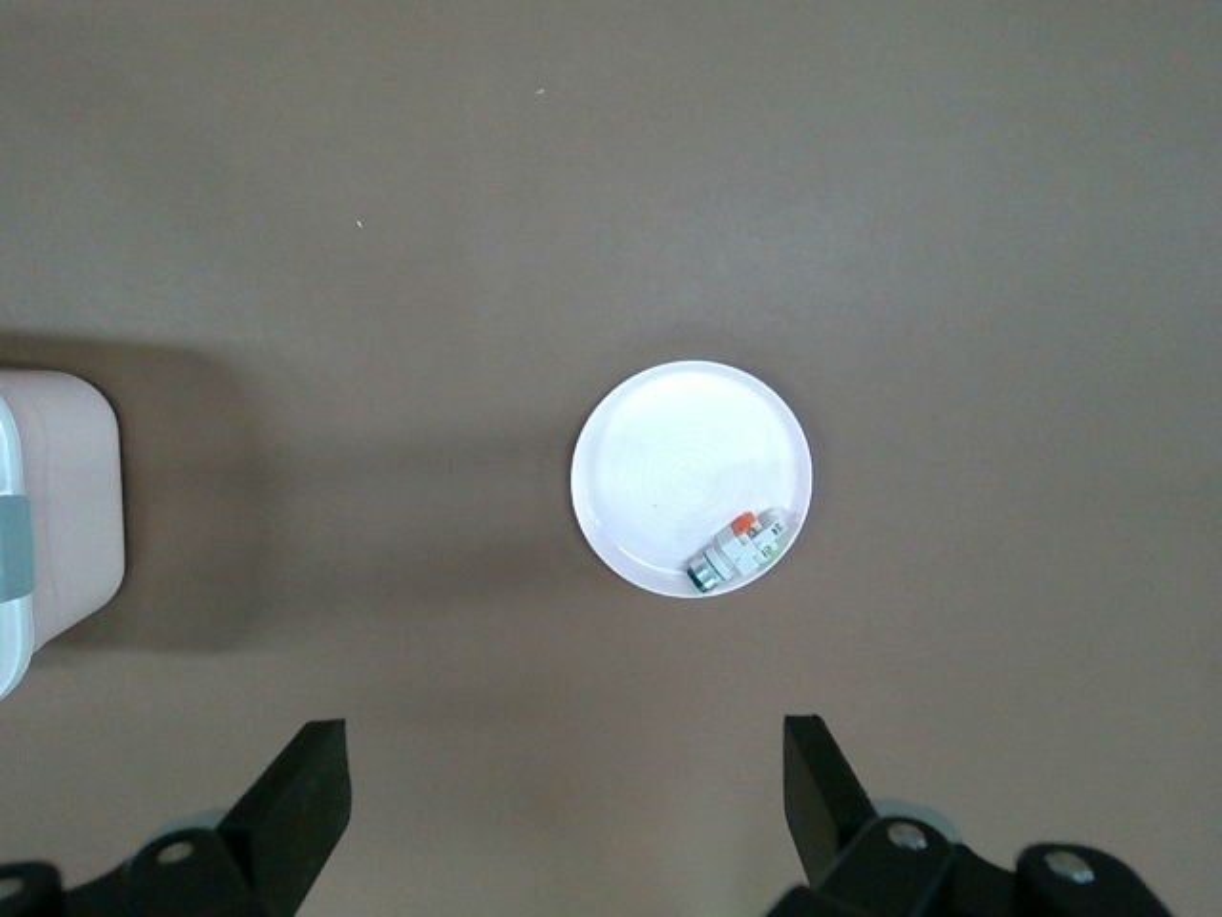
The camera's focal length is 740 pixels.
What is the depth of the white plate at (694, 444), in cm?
56.8
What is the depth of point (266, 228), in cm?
56.0
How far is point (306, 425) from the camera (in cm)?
58.4
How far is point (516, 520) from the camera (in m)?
0.59
